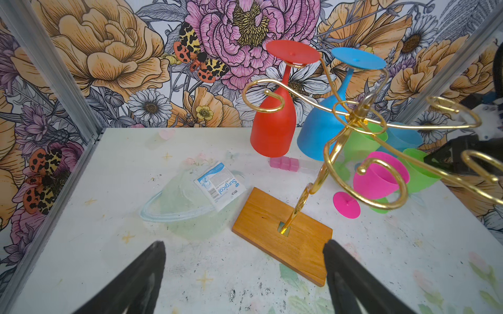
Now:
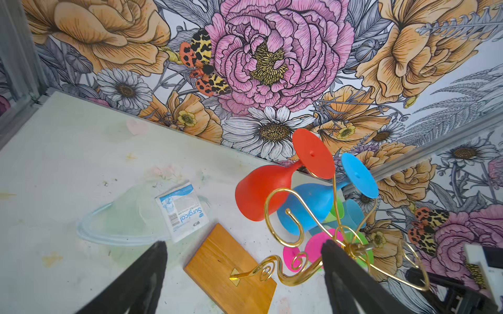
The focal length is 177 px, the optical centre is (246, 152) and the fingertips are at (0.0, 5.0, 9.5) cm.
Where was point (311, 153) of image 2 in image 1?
[292, 54]
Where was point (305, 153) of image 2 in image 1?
[284, 55]
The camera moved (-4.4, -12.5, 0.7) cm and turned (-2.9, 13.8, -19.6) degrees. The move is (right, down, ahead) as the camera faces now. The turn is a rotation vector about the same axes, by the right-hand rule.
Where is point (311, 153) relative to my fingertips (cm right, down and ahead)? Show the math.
Match in image 1: (292, 54)
Lens distortion: small
Corrected for the turn = (292, 54) rotated by (2.9, -13.8, 19.6) degrees = (280, 61)
Parallax in y = 61 - 153 = -92 px
Pixels from centre = 61 - 152 = -91 px
Depth = (focal length * move down - pixels from centre * move ahead) / parallax = (177 * (-12.5) - (-91) * 0.7) / (-92) = (-2212.5 - (-63.7)) / (-92) = -2148.8 / (-92) = 23.4 cm
Right of the camera = (x - centre x) * depth / focal length = (311 - 246) * 23.4 / 177 = 8.6 cm
Down from the camera = (y - centre y) * depth / focal length = (153 - 152) * 23.4 / 177 = 0.1 cm
From the fingertips = (right, down, depth) - fingertips = (8.6, 0.1, 23.4) - (0.0, 5.0, 9.5) = (8.6, -4.9, 13.9) cm
Between the fingers? no
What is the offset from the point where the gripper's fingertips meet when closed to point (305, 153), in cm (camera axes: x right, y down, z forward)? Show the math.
Match in image 1: (284, 55)
Lens distortion: small
Corrected for the turn = (284, 55) rotated by (2.9, -13.8, 19.6) degrees = (273, 59)
Parallax in y = 59 - 153 = -94 px
Pixels from centre = 59 - 152 = -93 px
Depth = (focal length * move down - pixels from centre * move ahead) / parallax = (177 * (-12.5) - (-93) * 0.7) / (-94) = (-2212.5 - (-65.1)) / (-94) = -2147.4 / (-94) = 22.8 cm
Right of the camera = (x - centre x) * depth / focal length = (305 - 246) * 22.8 / 177 = 7.6 cm
Down from the camera = (y - centre y) * depth / focal length = (153 - 152) * 22.8 / 177 = 0.1 cm
From the fingertips = (right, down, depth) - fingertips = (7.6, 0.1, 22.8) - (0.0, 5.0, 9.5) = (7.6, -4.9, 13.3) cm
Between the fingers? no
